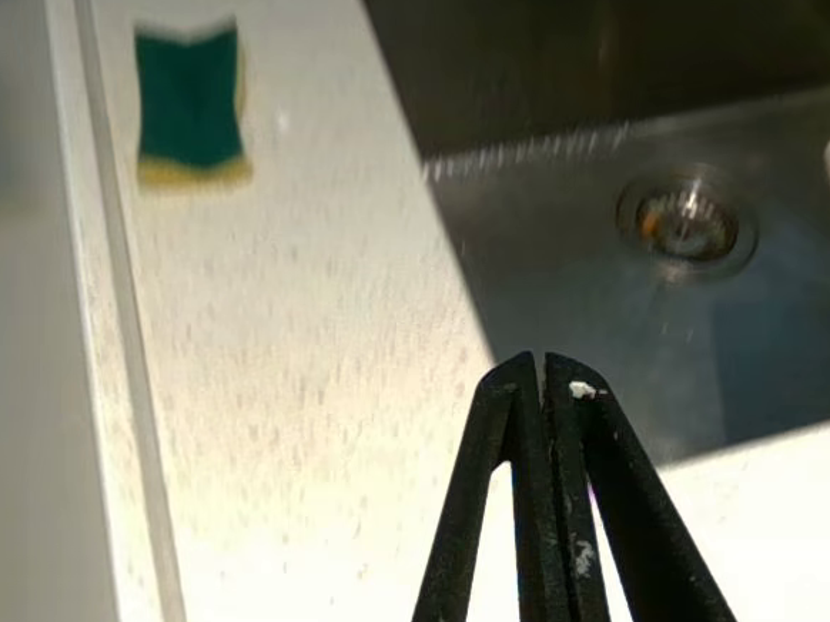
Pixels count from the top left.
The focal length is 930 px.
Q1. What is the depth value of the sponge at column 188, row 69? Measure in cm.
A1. 48.4 centimeters

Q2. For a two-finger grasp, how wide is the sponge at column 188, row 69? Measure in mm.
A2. 50 millimeters

